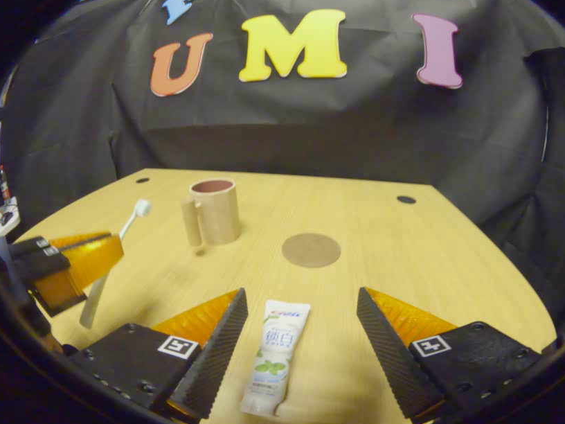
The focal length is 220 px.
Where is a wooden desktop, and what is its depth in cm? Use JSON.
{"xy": [441, 266], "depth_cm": 27.9}
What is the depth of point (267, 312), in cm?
20.6
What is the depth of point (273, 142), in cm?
69.4
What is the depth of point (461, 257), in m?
0.293
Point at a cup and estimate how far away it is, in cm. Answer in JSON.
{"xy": [214, 211], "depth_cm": 31.7}
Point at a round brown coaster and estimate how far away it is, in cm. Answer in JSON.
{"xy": [311, 249], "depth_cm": 33.6}
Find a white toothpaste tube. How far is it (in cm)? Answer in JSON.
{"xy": [275, 356], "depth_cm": 14.6}
